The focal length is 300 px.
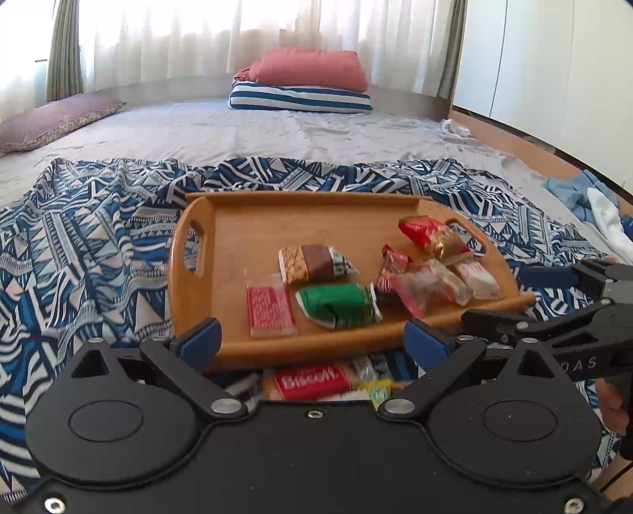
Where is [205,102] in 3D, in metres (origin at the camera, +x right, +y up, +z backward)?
(-0.517, 0.692, -1.208)

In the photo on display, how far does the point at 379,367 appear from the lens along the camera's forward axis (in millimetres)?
208

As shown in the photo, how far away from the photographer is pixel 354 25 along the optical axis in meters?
1.265

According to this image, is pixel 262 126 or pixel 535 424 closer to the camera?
pixel 535 424

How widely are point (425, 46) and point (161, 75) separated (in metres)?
1.508

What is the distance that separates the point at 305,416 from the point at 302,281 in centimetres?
20.3

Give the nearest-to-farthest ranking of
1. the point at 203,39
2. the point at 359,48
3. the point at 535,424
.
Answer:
the point at 535,424 < the point at 203,39 < the point at 359,48

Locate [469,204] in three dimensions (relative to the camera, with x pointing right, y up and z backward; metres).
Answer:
(0.278, 0.080, -0.477)

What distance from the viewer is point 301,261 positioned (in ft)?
0.906

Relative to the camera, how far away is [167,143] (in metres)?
0.633

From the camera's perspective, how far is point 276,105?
3.628ft

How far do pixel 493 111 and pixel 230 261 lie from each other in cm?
139.8

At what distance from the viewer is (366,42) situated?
1330mm

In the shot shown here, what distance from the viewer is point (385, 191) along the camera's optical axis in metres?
0.477

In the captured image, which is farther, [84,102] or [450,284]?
[84,102]

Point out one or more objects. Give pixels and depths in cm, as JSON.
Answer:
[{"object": "green packet", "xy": [340, 305], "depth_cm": 22.0}, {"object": "blue-and-white patterned cloth", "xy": [87, 245], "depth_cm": 26.3}]

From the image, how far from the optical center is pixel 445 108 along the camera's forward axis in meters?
1.575

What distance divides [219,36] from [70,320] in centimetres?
154.6
